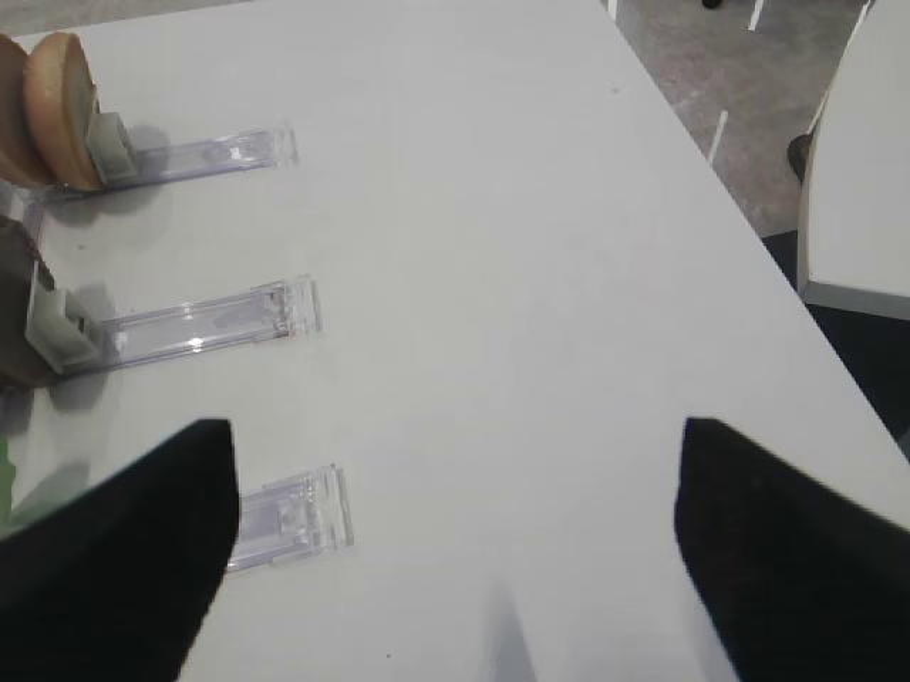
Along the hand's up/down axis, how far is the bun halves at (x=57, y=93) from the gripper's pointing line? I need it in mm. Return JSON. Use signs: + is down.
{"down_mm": -44}
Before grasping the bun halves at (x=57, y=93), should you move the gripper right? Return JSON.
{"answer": false}
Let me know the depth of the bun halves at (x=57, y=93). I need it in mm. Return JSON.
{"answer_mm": 363}
